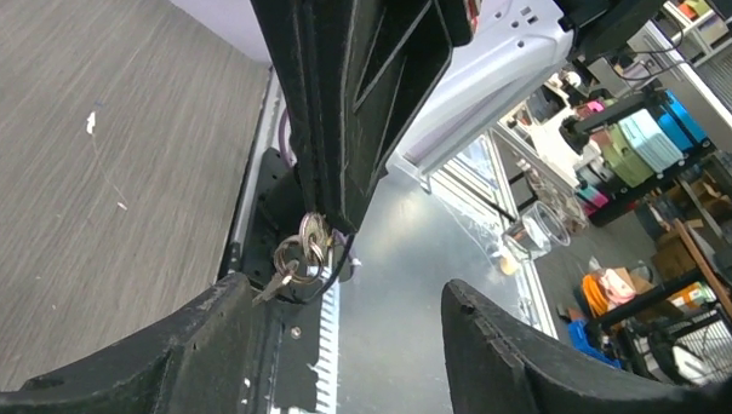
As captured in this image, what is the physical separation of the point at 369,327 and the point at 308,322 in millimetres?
84

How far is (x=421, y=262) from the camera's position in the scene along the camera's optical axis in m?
0.71

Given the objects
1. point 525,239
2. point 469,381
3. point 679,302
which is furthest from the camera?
point 679,302

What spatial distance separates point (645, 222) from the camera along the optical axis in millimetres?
5300

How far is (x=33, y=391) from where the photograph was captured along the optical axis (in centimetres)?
6.4

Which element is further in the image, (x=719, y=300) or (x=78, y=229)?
(x=719, y=300)

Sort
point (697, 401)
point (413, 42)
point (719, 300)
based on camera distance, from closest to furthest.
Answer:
point (697, 401)
point (413, 42)
point (719, 300)

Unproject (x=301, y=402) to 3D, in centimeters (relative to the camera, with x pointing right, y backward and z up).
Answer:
(-5.5, -43.5, -16.5)

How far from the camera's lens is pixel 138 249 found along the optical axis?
417mm

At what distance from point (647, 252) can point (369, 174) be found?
549.1cm

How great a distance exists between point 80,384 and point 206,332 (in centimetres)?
3.3

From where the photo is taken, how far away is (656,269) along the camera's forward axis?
4.27 meters

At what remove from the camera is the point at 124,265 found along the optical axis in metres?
0.40

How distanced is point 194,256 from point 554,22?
362 mm

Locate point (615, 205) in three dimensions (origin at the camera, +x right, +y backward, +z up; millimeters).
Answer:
(1978, -4199, 12)

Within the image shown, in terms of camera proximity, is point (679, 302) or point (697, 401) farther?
point (679, 302)

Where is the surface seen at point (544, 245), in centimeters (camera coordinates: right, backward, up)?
(29.7, -87.8, -6.4)

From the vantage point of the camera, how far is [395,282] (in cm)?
63.9

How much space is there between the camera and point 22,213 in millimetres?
367

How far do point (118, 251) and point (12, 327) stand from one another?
0.10 m

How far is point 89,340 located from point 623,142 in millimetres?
4454

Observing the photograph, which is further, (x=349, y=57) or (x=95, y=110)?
(x=95, y=110)

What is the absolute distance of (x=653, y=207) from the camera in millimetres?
4813
